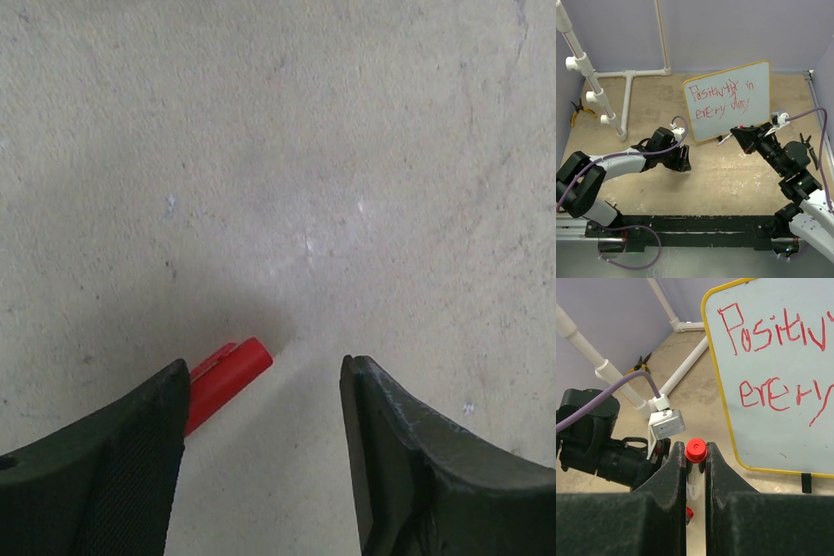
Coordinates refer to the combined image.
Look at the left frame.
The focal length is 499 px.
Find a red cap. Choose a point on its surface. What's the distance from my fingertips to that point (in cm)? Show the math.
Where the fingertips would meet: at (274, 364), depth ≈ 14.8 cm
Red cap: at (228, 373), depth ≈ 15.5 cm
Ahead = object depth − fingertip depth = 15.5 − 14.8 = 0.7 cm
Right of the fingertips ≈ -1.5 cm
Down from the fingertips ≈ 0.4 cm
Straight-line distance = √(ahead² + right² + down²) = √(0.7² + (-1.5)² + 0.4²) = 1.7 cm
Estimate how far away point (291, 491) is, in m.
0.184
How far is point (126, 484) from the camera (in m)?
0.092
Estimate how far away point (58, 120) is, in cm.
12.7
